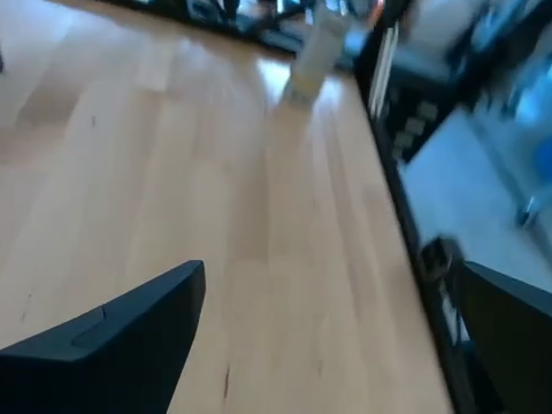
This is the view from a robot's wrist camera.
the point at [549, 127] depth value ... 237.9 centimetres
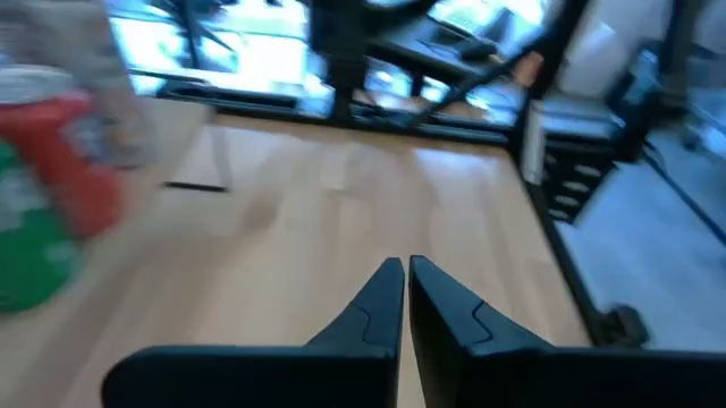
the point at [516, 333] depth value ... 6.2 centimetres
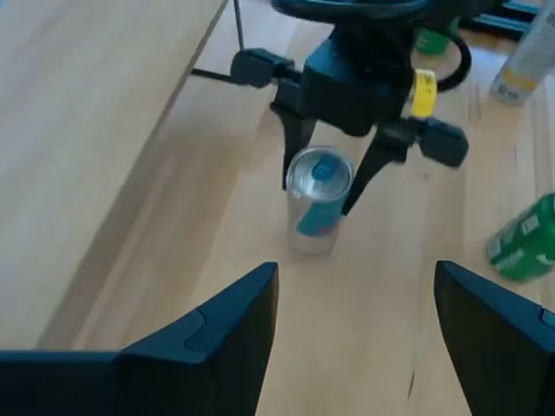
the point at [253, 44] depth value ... 57.9 centimetres
